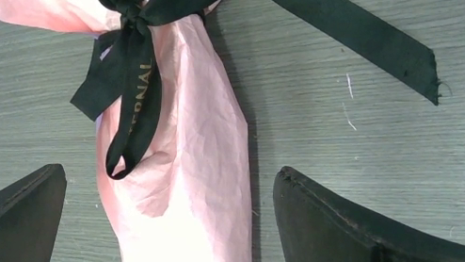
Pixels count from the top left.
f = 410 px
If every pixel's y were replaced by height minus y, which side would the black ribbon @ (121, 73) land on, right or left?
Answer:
Left
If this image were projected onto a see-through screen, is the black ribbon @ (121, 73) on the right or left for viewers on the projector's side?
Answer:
Left
